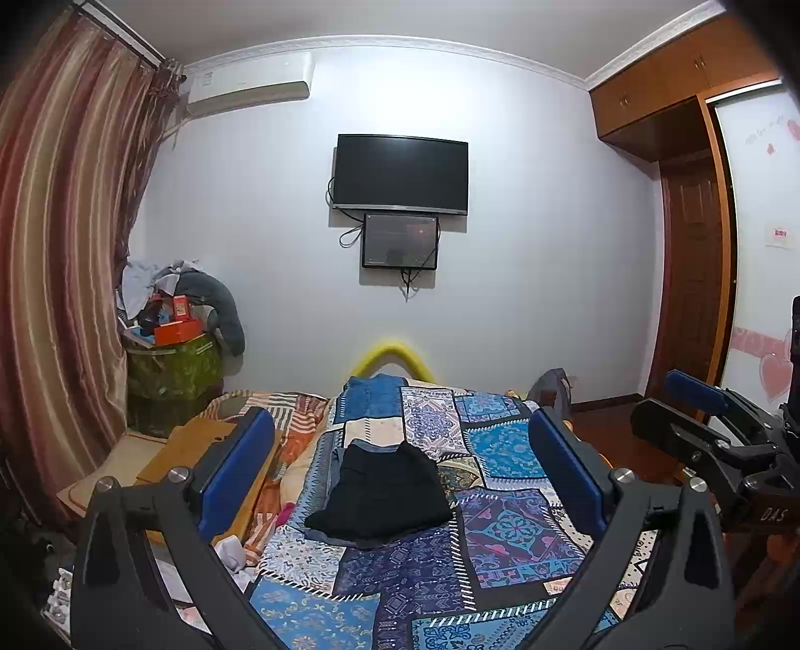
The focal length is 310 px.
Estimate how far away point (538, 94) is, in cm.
151.3
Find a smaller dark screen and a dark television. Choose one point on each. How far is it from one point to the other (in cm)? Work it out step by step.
Smaller dark screen: pixel (400, 241), depth ≈ 157.6 cm
Dark television: pixel (400, 173), depth ≈ 150.0 cm
Offset in the image plane ≈ 36.9 cm
Depth offset = 157.6 − 150.0 = 7.6 cm
Straight-line distance = √(offset in the image plane² + depth offset²) = √(36.9² + 7.6²) = 37.7 cm
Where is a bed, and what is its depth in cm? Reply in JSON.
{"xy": [505, 440], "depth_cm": 75.7}
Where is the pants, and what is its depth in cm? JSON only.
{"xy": [383, 495], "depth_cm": 51.1}
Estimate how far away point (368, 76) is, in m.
1.418
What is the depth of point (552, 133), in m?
1.578
